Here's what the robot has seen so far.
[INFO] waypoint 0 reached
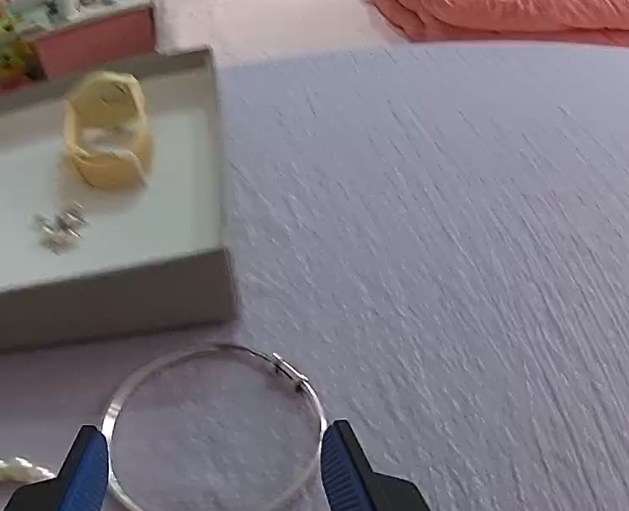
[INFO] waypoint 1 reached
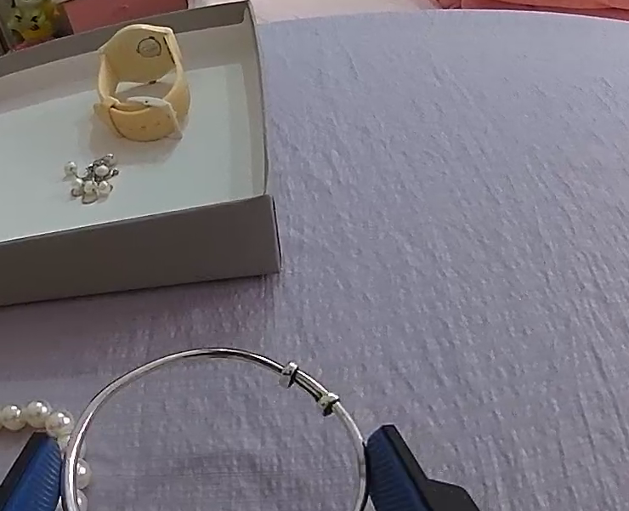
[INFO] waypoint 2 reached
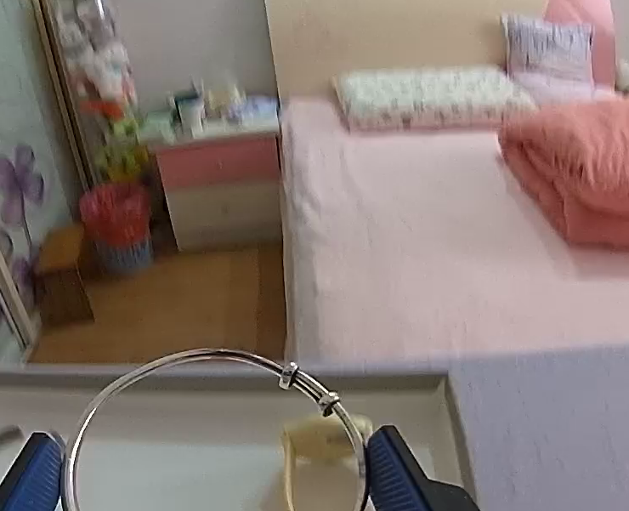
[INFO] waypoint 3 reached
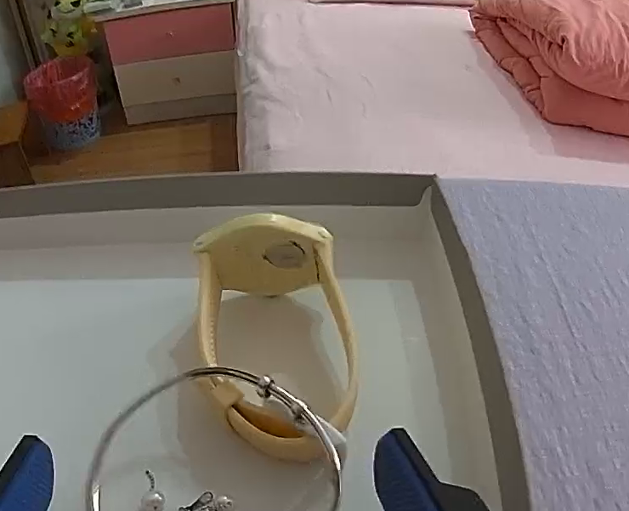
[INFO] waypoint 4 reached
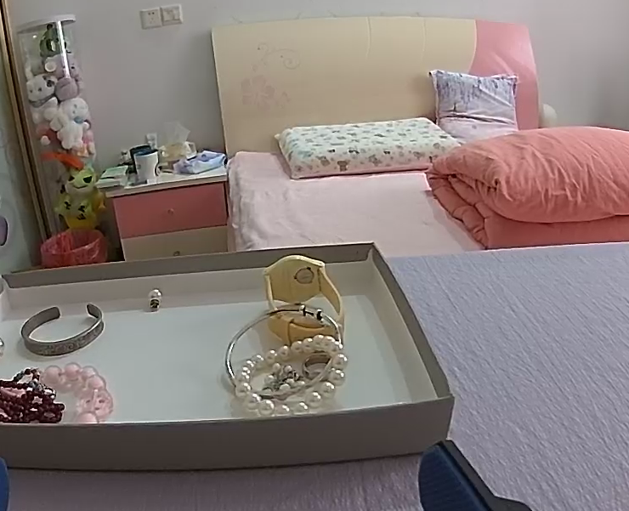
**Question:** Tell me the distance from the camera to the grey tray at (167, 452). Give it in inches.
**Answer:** 9.2in.

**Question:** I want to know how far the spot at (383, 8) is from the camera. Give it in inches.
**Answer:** 84.7in.

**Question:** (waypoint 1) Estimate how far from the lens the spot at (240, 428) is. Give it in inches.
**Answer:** 5.7in.

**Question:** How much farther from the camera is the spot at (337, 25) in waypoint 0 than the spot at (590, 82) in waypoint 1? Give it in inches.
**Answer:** 38.8in.

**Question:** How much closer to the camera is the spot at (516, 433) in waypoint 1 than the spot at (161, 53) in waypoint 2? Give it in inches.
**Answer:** 71.2in.

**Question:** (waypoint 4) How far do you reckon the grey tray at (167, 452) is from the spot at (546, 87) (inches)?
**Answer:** 105.7in.

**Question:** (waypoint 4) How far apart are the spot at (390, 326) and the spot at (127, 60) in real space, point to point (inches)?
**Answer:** 81.9in.

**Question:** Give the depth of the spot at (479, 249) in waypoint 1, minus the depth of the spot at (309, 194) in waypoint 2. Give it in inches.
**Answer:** -43.9in.

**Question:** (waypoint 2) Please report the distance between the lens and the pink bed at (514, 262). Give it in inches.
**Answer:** 39.1in.

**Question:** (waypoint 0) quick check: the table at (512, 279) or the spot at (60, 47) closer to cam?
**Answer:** The table at (512, 279).

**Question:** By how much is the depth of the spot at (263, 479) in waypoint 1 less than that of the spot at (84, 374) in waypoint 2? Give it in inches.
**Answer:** 6.3in.

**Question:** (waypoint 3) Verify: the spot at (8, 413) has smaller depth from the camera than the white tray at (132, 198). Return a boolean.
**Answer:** True

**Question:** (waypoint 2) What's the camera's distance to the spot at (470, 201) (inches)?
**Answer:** 48.0in.

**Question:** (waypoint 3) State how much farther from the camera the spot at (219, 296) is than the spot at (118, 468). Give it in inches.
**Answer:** 1.2in.

